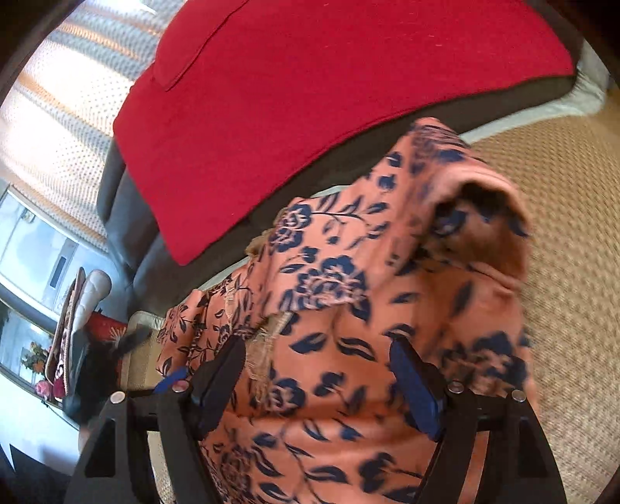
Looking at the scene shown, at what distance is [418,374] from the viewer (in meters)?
0.076

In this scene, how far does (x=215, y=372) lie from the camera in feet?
0.258

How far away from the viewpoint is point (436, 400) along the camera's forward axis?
62 millimetres

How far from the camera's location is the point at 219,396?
7.6 centimetres

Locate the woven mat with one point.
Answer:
[573,271]

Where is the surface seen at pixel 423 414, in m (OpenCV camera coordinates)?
(0.040, 0.052, 0.065)

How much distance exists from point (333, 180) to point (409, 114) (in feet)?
0.483

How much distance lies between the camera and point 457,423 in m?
0.051

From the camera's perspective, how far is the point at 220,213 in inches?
16.20

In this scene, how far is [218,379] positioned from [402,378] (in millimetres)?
74

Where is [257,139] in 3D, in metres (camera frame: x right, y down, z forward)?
(-0.079, -0.193, 0.315)

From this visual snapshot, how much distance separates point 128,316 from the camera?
88.2cm

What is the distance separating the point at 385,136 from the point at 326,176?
10.3 centimetres

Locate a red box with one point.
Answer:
(104,326)

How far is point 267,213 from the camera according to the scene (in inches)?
15.06

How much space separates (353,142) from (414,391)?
0.302m
